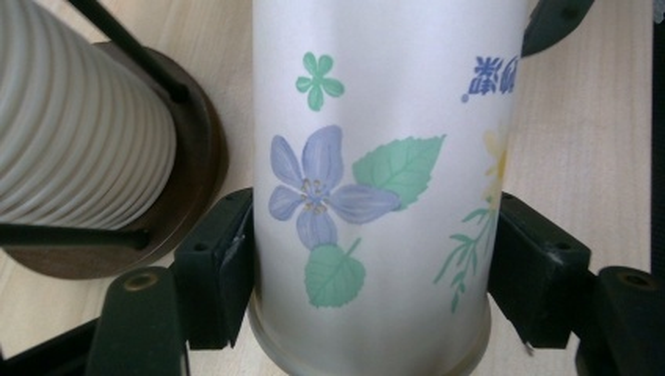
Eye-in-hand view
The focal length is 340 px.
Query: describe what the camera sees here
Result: Black gripper jaws sit on either side of a white flower-printed paper cup above a light wood surface, with a stack of white ribbed items in a dark round-based holder at the left.
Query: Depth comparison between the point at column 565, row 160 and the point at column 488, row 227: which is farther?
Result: I think the point at column 565, row 160.
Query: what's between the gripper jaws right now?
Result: a paper cup with a floral print
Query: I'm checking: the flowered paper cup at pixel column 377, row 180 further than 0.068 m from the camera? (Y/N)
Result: N
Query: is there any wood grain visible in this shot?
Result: yes
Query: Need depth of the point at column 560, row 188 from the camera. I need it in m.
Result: Roughly 0.143 m from the viewpoint.
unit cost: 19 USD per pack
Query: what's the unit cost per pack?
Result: 19 USD
